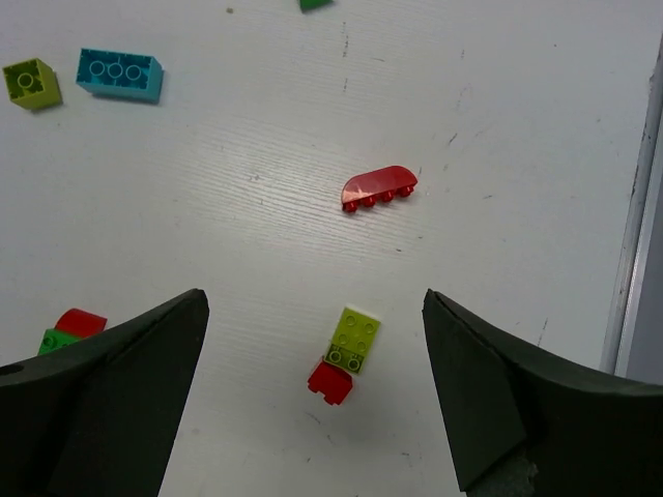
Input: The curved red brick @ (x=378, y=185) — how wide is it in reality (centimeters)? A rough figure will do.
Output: I'd say 3 cm.
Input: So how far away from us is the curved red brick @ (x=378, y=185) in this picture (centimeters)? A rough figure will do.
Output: Around 33 cm.
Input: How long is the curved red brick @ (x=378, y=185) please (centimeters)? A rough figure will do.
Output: Roughly 6 cm.
